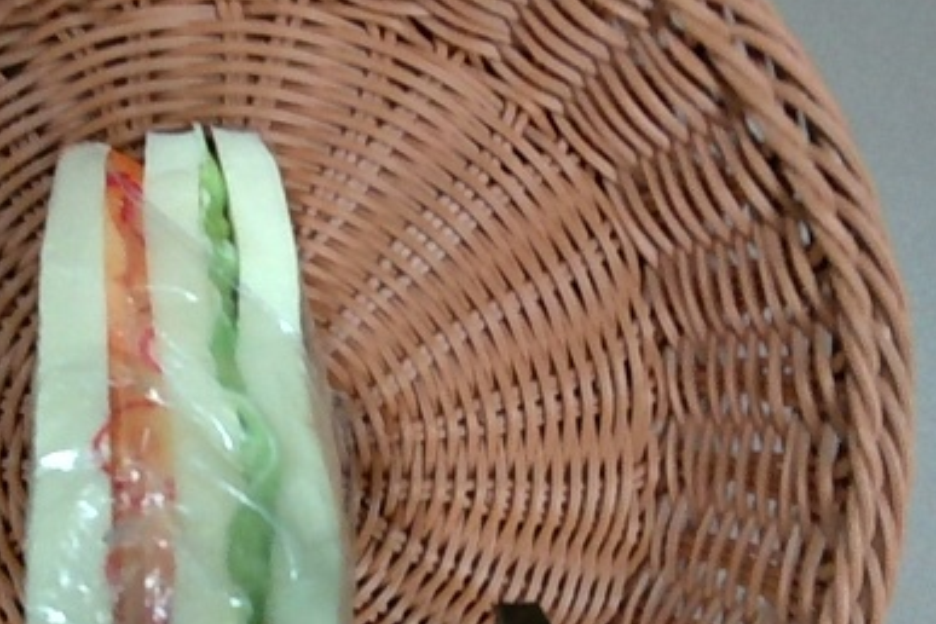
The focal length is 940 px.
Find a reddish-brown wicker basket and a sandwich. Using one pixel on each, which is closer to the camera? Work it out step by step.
Reddish-brown wicker basket: at (605, 199), depth ≈ 22.2 cm
Sandwich: at (182, 516), depth ≈ 14.4 cm
Depths: 14.4 < 22.2
Answer: sandwich
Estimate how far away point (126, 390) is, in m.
0.158
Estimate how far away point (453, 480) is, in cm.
23.5
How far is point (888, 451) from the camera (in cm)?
19.2
